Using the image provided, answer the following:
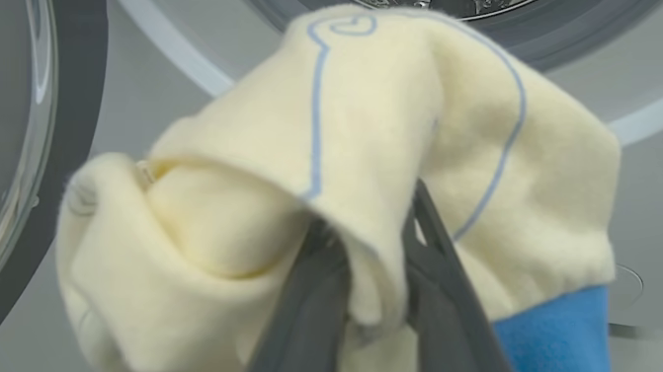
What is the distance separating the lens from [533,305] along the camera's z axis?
0.12 m

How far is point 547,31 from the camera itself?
11.96 inches

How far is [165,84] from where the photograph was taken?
38.4 cm

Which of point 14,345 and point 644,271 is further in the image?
point 14,345

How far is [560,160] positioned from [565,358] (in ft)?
0.15

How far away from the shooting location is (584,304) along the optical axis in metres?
0.12

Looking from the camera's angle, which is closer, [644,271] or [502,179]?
[502,179]

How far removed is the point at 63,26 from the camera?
0.876 ft

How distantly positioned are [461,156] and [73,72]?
0.841 feet

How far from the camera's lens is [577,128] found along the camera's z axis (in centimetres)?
10.8

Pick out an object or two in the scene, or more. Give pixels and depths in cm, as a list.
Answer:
- washing machine door (76, 70): 28.6 cm

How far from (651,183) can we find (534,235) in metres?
0.31

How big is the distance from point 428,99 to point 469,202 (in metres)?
0.03

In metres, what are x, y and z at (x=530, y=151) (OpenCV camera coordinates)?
(0.045, -0.008, 0.108)

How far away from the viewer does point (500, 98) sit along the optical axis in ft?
0.34

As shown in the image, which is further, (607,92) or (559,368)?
(607,92)

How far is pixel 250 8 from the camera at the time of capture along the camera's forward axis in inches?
13.18

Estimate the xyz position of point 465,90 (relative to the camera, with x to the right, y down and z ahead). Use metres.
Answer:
(0.029, -0.020, 0.101)
